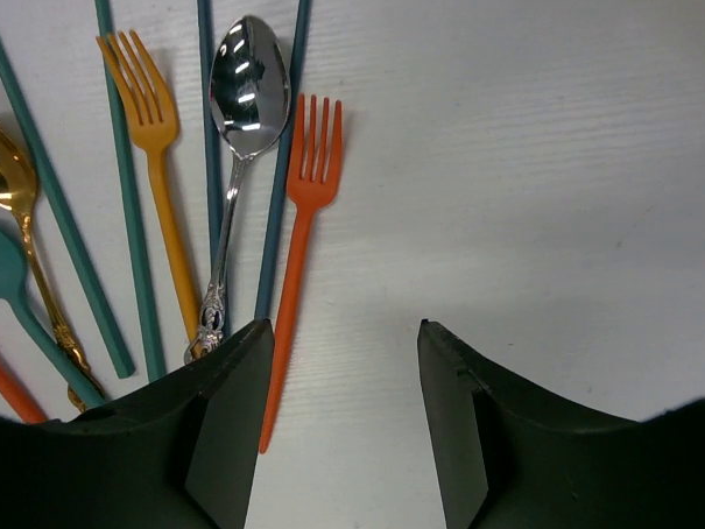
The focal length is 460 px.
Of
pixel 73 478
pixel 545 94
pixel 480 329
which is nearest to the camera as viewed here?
pixel 73 478

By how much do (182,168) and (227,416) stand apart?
143mm

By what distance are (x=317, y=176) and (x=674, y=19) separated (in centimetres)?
15.0

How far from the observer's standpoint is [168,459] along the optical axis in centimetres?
6.5

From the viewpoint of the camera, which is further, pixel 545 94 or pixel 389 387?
pixel 389 387

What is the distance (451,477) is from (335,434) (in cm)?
13.9

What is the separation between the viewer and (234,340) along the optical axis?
0.399 feet

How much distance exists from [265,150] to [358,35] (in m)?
0.06

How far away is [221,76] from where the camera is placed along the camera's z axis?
17.8cm

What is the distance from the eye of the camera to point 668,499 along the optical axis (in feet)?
0.12

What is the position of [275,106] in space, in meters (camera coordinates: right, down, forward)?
(-0.031, -0.064, 0.187)

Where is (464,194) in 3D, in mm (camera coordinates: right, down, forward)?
(48, -30, 198)

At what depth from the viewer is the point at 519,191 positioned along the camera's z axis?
0.20 m

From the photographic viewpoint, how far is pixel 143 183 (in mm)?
211

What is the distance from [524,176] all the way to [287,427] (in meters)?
0.17

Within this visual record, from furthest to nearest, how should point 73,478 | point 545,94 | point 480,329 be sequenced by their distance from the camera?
point 480,329
point 545,94
point 73,478

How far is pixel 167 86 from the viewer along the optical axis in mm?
197

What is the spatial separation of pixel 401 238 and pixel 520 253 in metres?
0.05

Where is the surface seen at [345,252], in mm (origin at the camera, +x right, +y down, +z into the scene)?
(-3, -6, 209)

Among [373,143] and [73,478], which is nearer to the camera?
[73,478]

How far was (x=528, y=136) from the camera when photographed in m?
0.19

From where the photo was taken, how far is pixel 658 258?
0.646 feet

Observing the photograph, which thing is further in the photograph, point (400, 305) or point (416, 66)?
point (400, 305)
